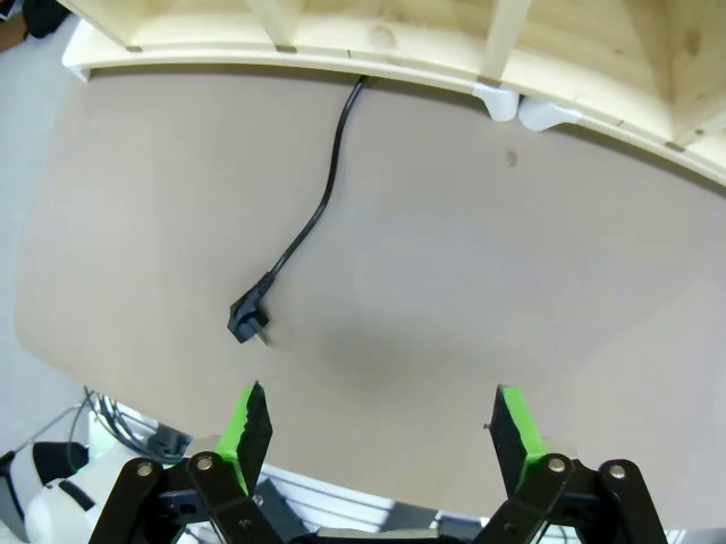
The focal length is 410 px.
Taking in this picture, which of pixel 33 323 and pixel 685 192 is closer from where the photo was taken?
pixel 685 192

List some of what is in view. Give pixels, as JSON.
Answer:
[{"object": "cable", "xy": [319, 210]}]

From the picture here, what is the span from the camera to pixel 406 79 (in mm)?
335

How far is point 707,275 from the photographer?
1.114 feet

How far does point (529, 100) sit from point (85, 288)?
53.6 centimetres

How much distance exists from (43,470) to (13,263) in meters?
0.984

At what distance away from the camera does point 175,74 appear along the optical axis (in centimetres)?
41.2

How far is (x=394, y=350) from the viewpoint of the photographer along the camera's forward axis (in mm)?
381

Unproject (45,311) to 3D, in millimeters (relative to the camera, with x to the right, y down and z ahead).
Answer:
(-430, 39, 436)

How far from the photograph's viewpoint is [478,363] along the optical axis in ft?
1.219

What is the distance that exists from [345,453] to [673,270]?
393 millimetres

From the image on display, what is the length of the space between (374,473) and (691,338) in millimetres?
371

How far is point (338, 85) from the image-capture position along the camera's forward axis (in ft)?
1.274

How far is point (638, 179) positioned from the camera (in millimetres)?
351

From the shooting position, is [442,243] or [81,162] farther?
[81,162]

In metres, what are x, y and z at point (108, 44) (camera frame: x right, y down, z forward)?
(-0.309, -0.287, 0.366)

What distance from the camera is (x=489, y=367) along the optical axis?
1.214ft

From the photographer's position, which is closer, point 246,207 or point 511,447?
point 511,447
